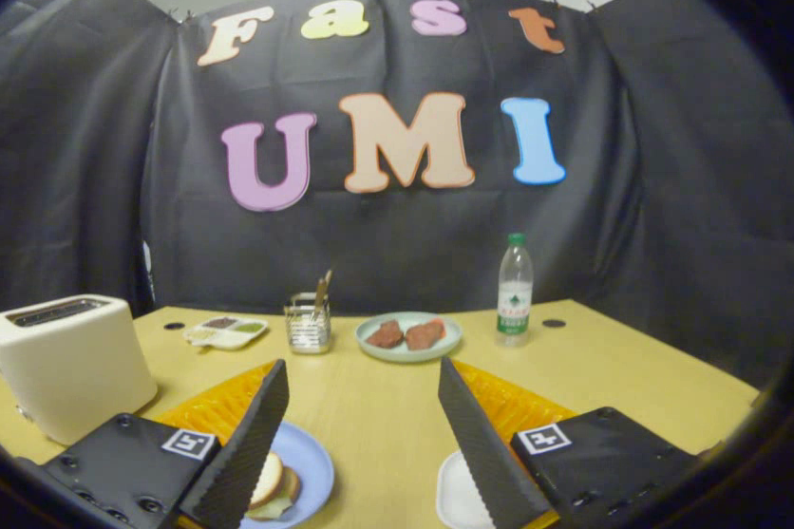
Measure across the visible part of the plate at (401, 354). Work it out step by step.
Actual size ~ 20.9 cm
Opposite edges: (356, 337), (461, 337)
Apparent size = 461 - 356 = 105 px
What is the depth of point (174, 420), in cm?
7.6
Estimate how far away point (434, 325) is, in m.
0.613
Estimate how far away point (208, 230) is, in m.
0.910
